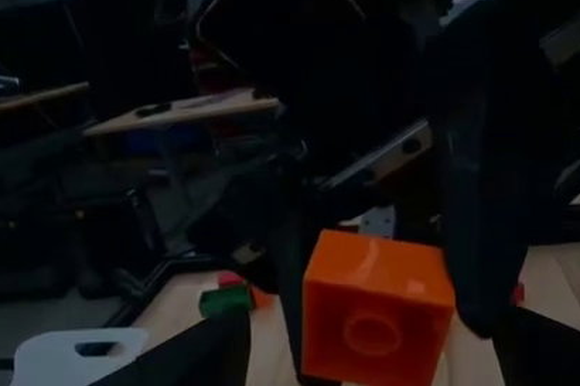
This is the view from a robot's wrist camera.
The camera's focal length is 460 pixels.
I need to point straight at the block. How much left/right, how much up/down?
0.002 metres left, 0.010 metres up
